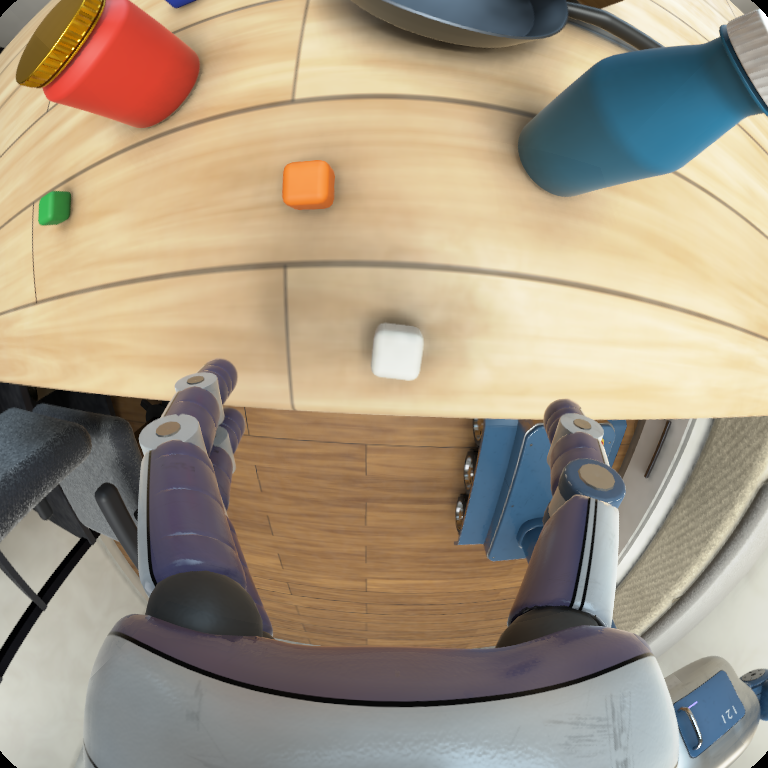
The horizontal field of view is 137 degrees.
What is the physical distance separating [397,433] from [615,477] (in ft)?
3.37

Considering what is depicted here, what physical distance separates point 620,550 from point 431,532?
0.86 metres

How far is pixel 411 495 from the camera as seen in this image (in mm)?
1193

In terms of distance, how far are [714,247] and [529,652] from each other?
0.36 m

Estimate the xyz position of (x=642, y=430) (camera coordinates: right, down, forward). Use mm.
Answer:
(1059, 191, 1004)

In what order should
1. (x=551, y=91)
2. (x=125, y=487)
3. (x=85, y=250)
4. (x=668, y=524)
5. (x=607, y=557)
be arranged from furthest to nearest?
(x=668, y=524) > (x=125, y=487) > (x=85, y=250) > (x=551, y=91) > (x=607, y=557)

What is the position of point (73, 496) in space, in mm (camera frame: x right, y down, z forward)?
(-1036, 375, 660)

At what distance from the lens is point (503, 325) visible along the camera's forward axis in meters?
0.20

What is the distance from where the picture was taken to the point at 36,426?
40.9 cm

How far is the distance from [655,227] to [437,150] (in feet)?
0.60

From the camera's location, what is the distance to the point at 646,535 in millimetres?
914

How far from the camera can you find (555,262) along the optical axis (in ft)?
0.61

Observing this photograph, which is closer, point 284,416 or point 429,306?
point 429,306

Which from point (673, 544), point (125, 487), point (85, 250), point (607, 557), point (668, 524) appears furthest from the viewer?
point (668, 524)

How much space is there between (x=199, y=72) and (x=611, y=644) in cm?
34.3

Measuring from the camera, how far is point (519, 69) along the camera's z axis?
132mm

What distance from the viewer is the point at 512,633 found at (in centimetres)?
4.2

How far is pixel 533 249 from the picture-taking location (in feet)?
0.61

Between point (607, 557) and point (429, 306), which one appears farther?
point (429, 306)

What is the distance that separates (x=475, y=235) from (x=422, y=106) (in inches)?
3.81

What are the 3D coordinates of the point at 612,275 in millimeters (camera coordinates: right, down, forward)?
(169, -80, 186)

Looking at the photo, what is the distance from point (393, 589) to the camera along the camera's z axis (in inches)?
57.40
